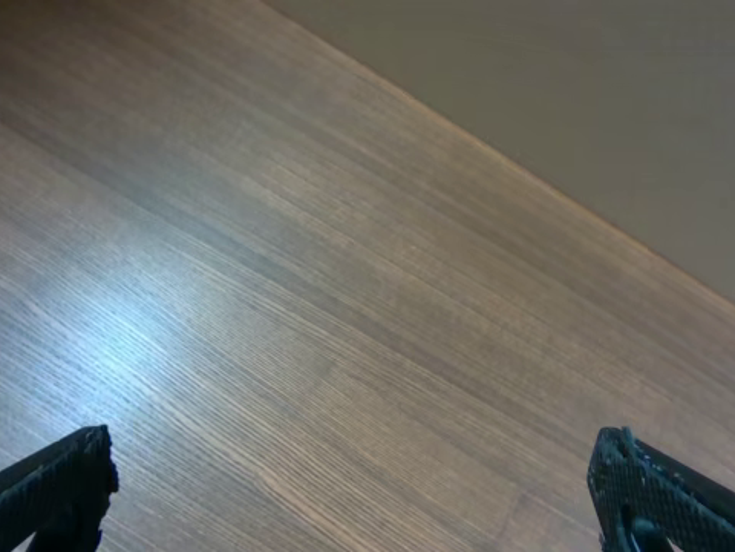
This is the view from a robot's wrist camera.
depth from camera for pixel 121,494 303 millimetres.
Relative to the camera, is pixel 69,290 farther off than pixel 545,154? No.
Find the depth of pixel 23,445. 301 millimetres.
